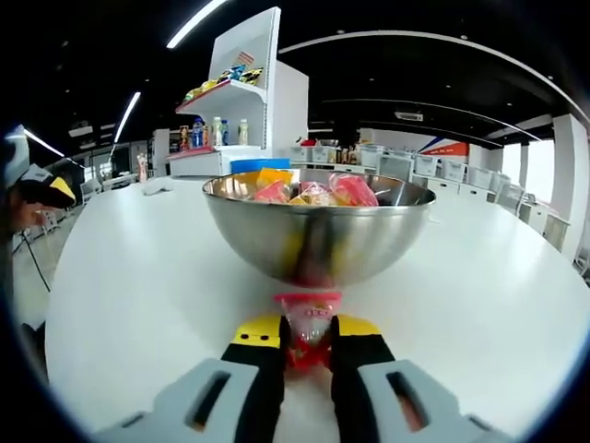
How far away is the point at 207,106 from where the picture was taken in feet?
3.44

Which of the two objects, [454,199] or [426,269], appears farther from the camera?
[454,199]

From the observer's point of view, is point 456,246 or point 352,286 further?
point 456,246

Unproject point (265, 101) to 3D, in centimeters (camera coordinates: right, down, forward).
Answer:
(-23.2, -73.8, 101.4)

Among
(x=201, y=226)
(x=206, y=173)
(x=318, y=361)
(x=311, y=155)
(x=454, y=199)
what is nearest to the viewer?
(x=318, y=361)

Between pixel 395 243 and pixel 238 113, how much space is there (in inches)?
51.98

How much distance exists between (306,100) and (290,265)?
3.93 m

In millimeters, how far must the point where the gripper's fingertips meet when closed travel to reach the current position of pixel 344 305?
28

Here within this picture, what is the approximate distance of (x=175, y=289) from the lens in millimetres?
145

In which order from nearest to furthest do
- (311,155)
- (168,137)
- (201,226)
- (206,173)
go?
(201,226)
(206,173)
(311,155)
(168,137)

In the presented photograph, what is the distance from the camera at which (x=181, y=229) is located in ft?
0.92

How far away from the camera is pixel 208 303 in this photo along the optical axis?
13.6cm

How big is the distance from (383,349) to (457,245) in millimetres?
267

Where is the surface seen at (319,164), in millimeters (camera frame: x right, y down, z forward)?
(213, -781, 2557)

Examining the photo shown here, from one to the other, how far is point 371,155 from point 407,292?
2240mm

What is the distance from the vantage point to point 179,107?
39.93 inches

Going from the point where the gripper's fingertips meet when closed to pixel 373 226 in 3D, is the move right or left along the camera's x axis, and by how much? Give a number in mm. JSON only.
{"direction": "right", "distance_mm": 20}

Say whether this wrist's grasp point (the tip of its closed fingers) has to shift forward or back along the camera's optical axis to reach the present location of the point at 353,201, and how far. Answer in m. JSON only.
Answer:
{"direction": "forward", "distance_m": 0.033}

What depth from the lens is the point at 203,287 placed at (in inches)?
6.05

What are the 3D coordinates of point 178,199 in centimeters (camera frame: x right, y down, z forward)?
(-37.5, -6.7, 49.2)

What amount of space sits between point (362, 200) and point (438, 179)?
2.22 m

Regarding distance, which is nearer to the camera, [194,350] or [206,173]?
[194,350]

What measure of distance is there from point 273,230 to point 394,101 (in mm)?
5619

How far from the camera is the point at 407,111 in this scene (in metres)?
4.72

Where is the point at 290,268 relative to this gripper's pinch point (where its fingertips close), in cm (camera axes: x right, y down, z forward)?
(-1.8, -3.0, -2.1)

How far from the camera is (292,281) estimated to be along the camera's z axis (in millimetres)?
120

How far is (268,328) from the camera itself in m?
0.08
